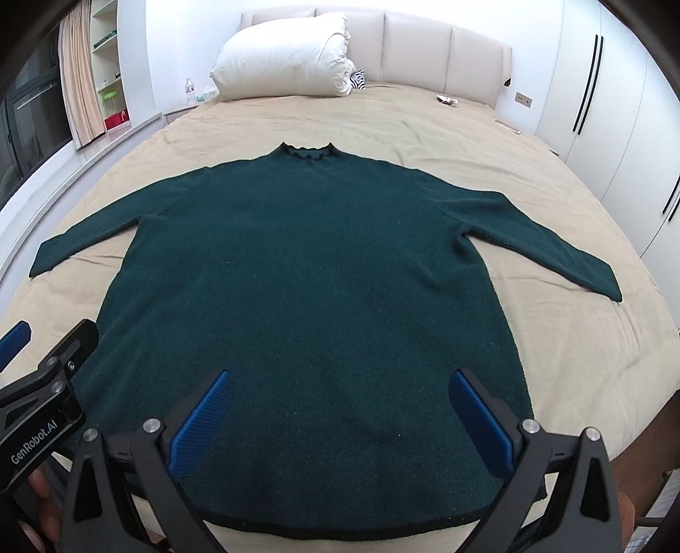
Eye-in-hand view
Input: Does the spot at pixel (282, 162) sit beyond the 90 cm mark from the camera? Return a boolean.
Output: false
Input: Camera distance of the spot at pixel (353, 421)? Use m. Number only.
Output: 0.159
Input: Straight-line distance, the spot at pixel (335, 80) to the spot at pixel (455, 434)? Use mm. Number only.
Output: 1210
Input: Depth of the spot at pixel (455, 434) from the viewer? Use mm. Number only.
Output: 152
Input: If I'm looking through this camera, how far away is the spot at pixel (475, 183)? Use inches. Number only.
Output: 15.4
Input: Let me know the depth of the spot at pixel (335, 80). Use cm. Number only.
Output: 82.0
